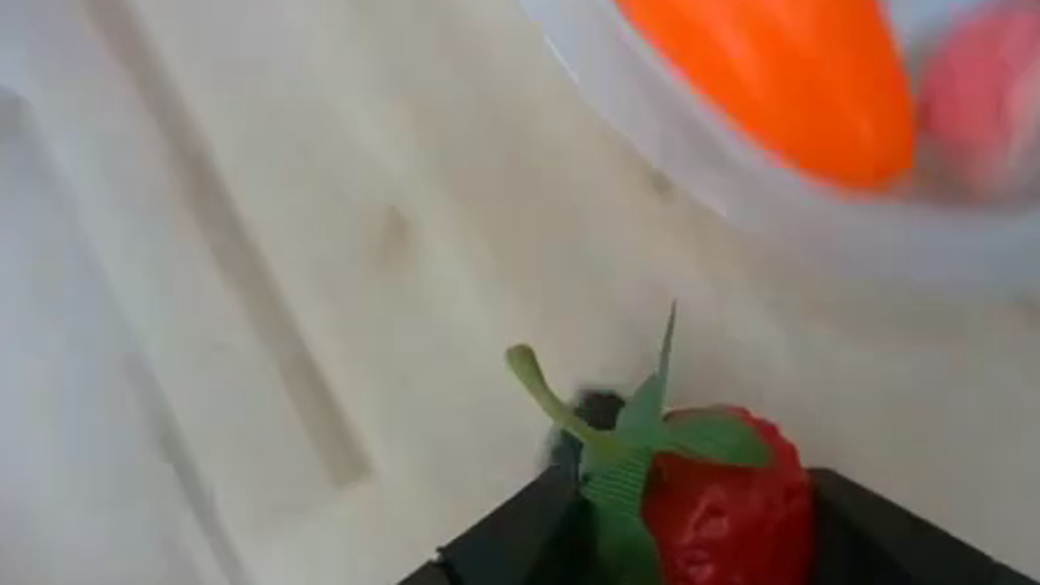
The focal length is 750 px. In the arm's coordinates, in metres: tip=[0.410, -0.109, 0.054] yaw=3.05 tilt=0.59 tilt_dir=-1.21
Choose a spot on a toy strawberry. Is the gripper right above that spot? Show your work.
Toy strawberry: at (729, 533)
Going straight down, the gripper lands at: (691, 498)
Gap right in the image ≈ 0.006 m
Gap up in the image ≈ -0.004 m
Image right, in the arm's axes = (cos(yaw), sin(yaw)) = (cos(3.05), sin(3.05)) = (-0.996, 0.091)
Image up, in the arm's axes = (-sin(yaw), cos(yaw)) = (-0.091, -0.996)
Move = gap right * image right + gap up * image up = 0.006 * (-0.996, 0.091) + (-0.004) * (-0.091, -0.996) = (-0.006, 0.005) m
Goal = tip + move = (0.410, -0.109) + (-0.006, 0.005) = (0.404, -0.104) m
Length of the move = sqrt((-0.006)^2 + 0.005^2) = 0.008 m
Lined up (within 0.02 m)? 0.008 < 0.02, so yes
